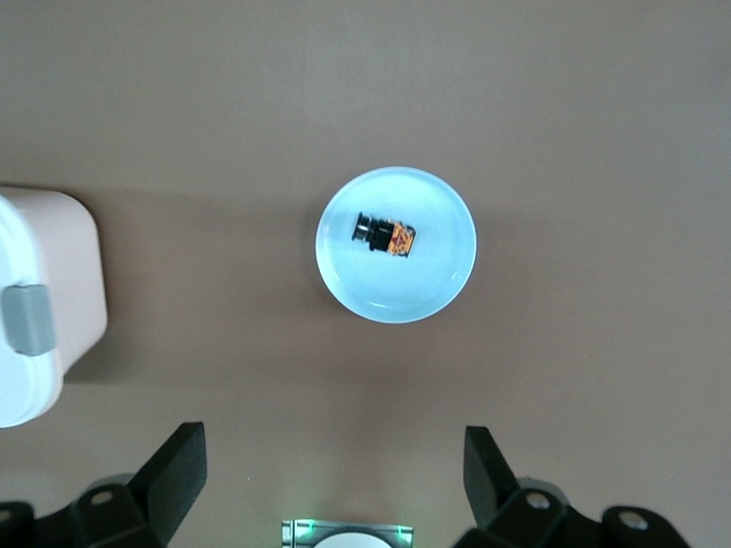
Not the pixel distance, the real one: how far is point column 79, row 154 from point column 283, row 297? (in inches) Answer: 11.1
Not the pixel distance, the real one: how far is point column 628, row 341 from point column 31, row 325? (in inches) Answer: 25.8
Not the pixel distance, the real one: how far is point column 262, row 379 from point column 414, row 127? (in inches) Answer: 14.5
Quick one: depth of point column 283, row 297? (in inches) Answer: 21.6
